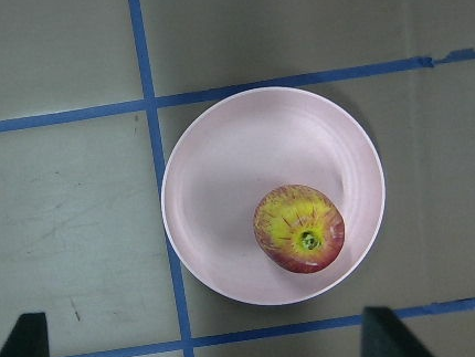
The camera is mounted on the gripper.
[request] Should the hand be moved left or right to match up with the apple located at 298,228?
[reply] Right.
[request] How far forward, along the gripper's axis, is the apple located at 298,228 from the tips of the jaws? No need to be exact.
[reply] 25 centimetres.
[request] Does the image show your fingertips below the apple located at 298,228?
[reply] Yes.
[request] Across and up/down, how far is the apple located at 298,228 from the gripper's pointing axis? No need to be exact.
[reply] Right by 10 centimetres, down by 4 centimetres.
